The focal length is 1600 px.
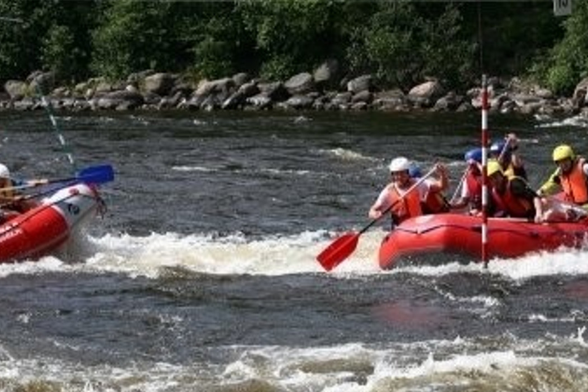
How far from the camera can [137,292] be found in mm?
15395

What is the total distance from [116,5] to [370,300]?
30.2 metres

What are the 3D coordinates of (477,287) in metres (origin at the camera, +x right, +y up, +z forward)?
(1.73, -0.86, 15.12)

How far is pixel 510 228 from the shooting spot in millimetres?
16012

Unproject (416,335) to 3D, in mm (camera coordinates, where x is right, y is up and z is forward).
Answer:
(1000, -1139, 13071)

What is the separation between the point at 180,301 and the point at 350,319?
1834mm

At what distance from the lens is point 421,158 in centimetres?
2691

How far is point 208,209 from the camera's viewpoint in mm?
21402

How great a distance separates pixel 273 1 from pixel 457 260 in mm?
25529

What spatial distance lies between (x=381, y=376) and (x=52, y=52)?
32819mm

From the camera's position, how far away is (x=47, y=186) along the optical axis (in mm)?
18736

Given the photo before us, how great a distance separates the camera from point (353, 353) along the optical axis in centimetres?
1230

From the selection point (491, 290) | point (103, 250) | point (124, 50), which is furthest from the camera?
point (124, 50)

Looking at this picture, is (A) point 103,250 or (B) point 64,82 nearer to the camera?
(A) point 103,250

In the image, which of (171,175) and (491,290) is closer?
(491,290)

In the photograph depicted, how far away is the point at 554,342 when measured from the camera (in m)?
12.6

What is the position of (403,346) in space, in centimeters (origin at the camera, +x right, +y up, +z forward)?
(86, -118, 1259)

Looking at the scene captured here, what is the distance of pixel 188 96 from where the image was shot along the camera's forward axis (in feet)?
131

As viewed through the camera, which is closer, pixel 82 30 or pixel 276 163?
pixel 276 163

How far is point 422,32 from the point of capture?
129 ft

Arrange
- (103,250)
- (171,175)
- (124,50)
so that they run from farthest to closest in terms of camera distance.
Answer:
(124,50)
(171,175)
(103,250)

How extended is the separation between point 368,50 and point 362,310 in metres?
25.5

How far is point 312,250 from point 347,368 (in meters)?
5.64
